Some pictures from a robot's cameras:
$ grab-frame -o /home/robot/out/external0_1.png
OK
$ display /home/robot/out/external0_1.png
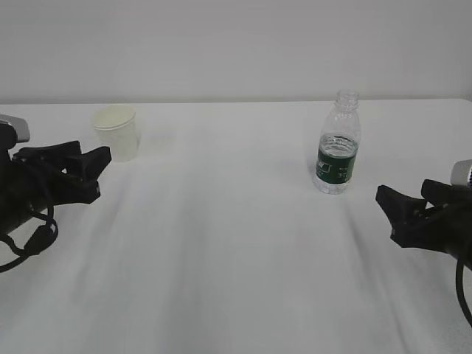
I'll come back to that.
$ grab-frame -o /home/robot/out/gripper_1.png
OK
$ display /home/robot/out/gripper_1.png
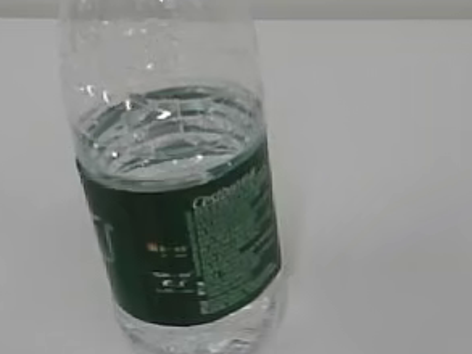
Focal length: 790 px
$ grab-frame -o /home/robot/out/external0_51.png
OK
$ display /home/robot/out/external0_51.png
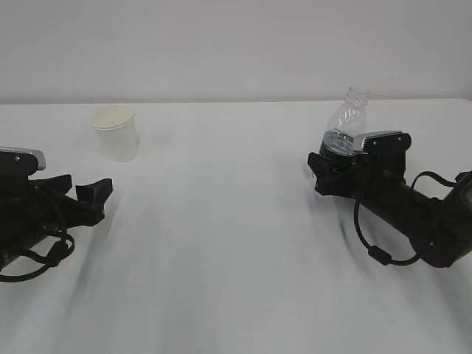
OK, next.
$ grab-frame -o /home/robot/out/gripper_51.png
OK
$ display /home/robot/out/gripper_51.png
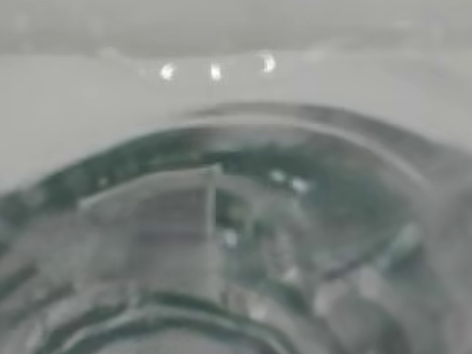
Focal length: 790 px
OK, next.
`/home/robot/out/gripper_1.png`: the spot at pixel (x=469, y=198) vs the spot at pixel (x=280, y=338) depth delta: 5.9 cm
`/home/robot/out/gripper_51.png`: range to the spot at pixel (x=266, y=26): 36.7 cm
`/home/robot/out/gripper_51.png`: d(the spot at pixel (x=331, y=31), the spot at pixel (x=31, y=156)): 14.6 cm
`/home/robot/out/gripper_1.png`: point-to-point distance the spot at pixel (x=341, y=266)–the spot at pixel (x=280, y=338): 4.4 cm
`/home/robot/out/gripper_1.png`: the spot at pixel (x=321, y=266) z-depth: 30.9 cm
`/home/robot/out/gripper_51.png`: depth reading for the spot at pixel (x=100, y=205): 27.0 cm
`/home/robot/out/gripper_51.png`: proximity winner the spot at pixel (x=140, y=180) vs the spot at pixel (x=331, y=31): the spot at pixel (x=140, y=180)
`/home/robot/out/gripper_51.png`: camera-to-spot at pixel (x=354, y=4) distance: 34.9 cm
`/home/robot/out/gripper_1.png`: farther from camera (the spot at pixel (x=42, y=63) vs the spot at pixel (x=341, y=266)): the spot at pixel (x=42, y=63)
